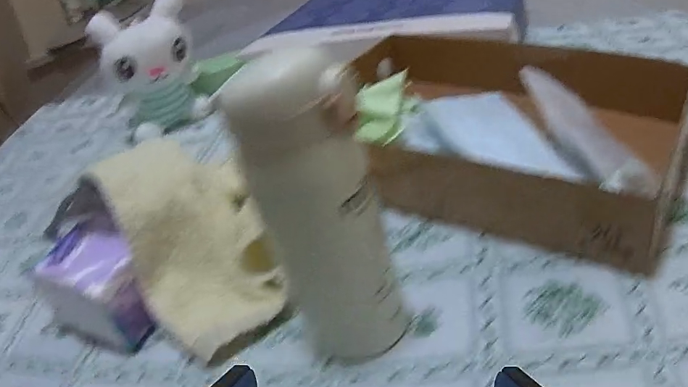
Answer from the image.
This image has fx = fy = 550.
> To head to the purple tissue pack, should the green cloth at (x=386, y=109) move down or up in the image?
Down
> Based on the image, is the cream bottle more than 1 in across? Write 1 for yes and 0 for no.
1
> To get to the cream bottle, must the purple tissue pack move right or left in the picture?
Right
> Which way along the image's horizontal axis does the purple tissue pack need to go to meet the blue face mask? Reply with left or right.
Right
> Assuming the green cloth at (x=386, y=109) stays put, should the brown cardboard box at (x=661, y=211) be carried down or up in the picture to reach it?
Up
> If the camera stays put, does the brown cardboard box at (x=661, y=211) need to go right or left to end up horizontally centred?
Left
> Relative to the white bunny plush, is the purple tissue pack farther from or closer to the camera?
Closer
